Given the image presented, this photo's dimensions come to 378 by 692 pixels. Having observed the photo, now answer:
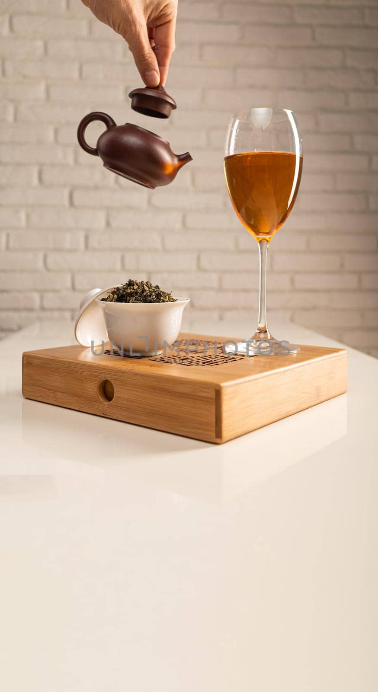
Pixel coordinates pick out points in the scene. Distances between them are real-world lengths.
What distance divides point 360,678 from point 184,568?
0.38ft

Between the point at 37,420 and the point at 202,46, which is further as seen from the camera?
the point at 202,46

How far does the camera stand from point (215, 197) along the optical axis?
2.31 meters

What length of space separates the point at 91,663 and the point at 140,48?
962mm

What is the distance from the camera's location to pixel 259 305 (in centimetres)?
81

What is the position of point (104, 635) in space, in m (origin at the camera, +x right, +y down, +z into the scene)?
(-0.04, 0.14, 0.29)

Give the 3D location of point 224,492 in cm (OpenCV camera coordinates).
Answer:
(3, 11, 45)

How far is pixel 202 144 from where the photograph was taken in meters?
2.28

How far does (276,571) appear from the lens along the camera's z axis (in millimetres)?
337

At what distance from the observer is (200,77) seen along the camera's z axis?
2260mm

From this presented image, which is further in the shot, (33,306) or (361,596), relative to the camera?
(33,306)

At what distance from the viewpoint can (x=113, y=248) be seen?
232 cm

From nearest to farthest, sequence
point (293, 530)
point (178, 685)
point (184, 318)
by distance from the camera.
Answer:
point (178, 685), point (293, 530), point (184, 318)

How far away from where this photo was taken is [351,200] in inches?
93.5

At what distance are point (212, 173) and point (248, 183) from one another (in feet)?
5.21

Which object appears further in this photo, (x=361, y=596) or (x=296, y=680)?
(x=361, y=596)

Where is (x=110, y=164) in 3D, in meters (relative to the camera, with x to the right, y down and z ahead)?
(-0.12, -0.27, 0.86)

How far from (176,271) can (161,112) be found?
4.88ft

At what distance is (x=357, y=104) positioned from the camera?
234cm

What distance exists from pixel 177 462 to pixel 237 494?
0.09 m

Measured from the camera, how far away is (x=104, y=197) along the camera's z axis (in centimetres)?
229

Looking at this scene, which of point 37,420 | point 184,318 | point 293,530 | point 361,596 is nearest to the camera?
point 361,596

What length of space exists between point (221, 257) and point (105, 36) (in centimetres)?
96
